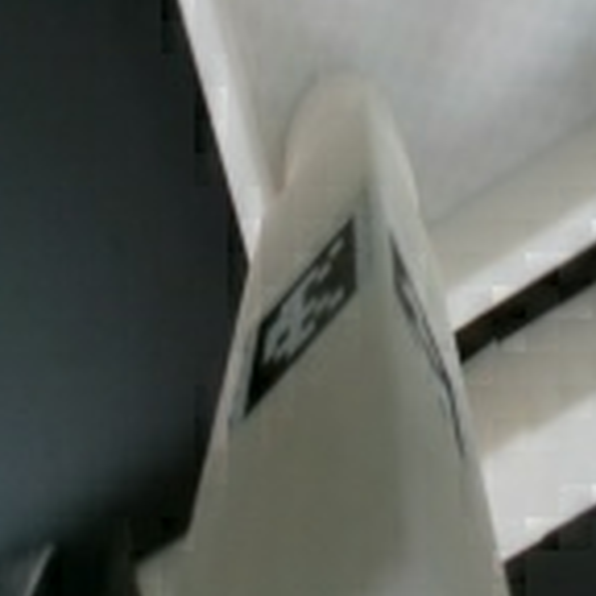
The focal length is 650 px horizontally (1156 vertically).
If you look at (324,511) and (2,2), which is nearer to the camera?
(324,511)

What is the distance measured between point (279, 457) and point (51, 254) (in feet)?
0.455

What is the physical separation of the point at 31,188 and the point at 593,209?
154 mm

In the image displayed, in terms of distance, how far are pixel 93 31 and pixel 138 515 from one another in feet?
0.282

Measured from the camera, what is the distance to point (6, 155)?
0.185 m

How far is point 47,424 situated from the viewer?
0.205 m

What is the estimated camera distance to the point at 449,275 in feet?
0.556

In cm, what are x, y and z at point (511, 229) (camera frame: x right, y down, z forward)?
(5.9, -1.0, 17.5)

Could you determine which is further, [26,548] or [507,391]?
[26,548]

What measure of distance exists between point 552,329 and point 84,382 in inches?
5.60

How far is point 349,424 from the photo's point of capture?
64 mm

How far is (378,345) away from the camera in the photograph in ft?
0.228

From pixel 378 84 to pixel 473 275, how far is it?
0.041 meters

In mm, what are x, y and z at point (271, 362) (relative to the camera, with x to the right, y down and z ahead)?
(-4, 5, 88)

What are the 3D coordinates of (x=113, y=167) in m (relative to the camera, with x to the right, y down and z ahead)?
(-0.050, -0.020, 0.186)

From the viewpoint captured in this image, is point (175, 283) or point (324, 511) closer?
point (324, 511)

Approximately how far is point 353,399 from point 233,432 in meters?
0.024

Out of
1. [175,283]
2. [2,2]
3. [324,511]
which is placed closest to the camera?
[324,511]

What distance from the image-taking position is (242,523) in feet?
0.227

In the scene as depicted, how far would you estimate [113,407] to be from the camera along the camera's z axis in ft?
0.671

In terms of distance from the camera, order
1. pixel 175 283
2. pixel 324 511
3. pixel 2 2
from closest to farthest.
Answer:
1. pixel 324 511
2. pixel 2 2
3. pixel 175 283

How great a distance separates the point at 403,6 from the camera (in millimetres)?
176

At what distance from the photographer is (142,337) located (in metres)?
0.199
